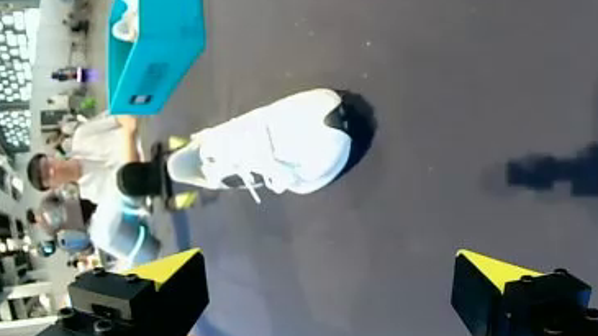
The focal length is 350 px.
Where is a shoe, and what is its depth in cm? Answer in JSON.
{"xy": [292, 145], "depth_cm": 33.8}
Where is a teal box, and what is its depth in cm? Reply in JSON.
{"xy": [146, 71], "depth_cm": 63.0}
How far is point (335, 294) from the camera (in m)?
0.402
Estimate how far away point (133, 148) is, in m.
1.611
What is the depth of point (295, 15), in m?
0.428
